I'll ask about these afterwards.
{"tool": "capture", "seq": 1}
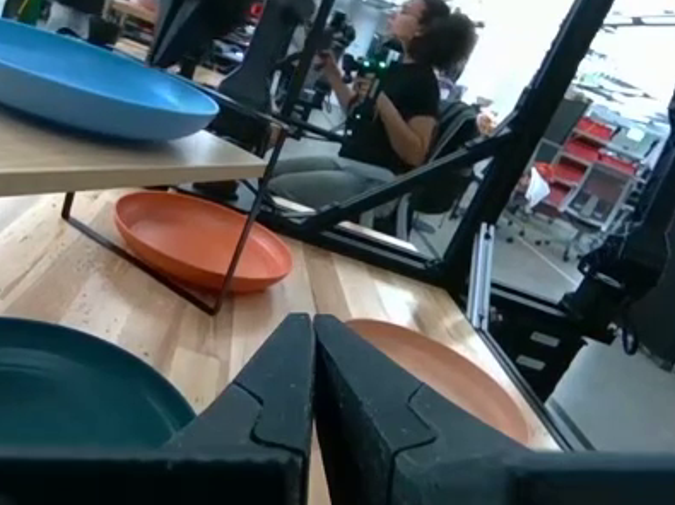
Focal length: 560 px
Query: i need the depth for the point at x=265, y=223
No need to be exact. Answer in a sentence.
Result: It's about 76 cm away.
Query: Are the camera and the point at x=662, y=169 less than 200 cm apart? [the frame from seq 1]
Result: yes
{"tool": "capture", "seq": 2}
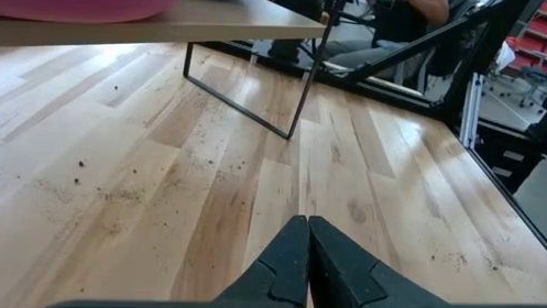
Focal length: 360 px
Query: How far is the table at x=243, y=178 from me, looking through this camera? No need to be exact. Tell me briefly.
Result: Estimated at 37 cm.
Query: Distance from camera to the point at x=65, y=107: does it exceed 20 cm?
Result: yes
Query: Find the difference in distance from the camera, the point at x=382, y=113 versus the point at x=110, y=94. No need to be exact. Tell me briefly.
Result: Around 23 cm deeper.
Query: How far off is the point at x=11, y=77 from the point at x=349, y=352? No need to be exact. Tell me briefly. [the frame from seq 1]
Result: Just about 31 cm.
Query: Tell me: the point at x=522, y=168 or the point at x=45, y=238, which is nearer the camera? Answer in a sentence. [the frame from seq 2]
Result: The point at x=45, y=238 is nearer.
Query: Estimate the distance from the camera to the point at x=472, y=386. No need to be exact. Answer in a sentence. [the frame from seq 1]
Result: That's 55 cm.
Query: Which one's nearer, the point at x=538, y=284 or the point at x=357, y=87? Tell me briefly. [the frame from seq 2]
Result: The point at x=538, y=284.
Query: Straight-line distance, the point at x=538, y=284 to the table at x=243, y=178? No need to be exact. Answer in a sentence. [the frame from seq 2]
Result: They're about 33 cm apart.
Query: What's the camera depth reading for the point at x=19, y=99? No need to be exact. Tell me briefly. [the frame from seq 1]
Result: Maybe 31 cm.
